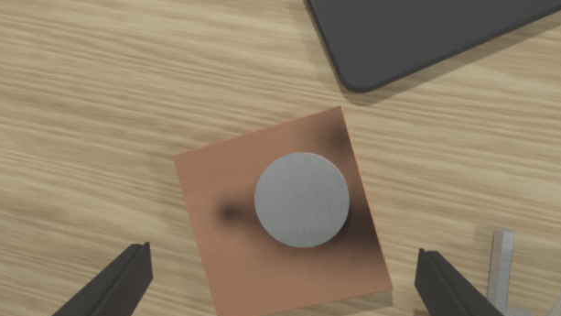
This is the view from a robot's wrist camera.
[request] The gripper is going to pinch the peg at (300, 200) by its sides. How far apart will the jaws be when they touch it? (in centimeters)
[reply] 4 centimetres.
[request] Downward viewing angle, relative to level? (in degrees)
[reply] 80 degrees.
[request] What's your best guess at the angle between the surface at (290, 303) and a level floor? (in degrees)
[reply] 0 degrees.
